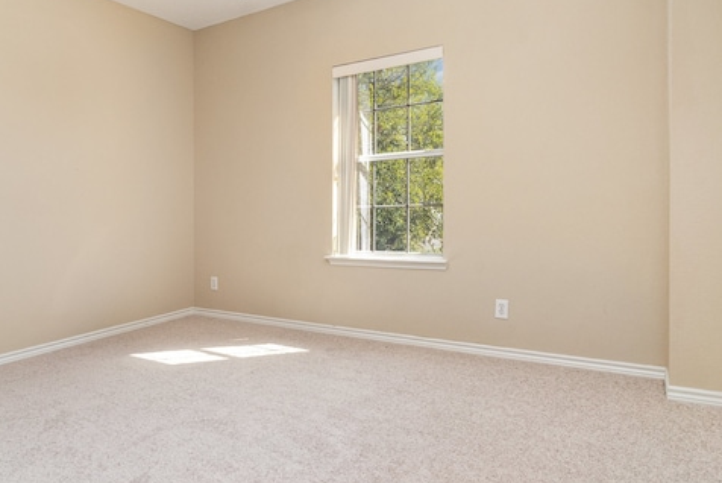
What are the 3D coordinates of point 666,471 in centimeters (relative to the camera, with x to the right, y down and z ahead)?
(110, 83, 195)

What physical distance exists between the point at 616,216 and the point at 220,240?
3133 mm

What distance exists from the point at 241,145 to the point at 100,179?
117 cm

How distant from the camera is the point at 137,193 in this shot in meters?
4.08

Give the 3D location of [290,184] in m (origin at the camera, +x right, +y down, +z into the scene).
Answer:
(-0.59, -0.47, 4.09)

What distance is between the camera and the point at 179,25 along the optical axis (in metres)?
4.35

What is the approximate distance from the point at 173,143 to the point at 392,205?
210cm

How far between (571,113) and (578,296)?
3.58 feet

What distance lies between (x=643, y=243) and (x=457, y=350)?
51.1 inches

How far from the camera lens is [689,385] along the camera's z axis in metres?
2.60

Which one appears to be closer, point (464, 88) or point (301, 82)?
point (464, 88)

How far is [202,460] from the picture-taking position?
1.95 metres

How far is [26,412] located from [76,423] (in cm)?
33

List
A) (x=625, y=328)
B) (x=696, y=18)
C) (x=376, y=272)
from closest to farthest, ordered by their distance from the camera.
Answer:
1. (x=696, y=18)
2. (x=625, y=328)
3. (x=376, y=272)

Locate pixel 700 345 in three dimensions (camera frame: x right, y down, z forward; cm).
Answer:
(163, 49, 257)

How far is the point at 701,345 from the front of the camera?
8.42 ft

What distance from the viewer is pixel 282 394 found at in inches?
105

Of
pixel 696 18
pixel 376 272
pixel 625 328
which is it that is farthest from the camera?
pixel 376 272

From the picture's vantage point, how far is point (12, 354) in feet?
10.6

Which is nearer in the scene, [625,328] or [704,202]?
[704,202]

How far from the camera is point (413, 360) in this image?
3.26 meters

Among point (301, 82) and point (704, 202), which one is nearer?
point (704, 202)

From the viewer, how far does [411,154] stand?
3.66 meters
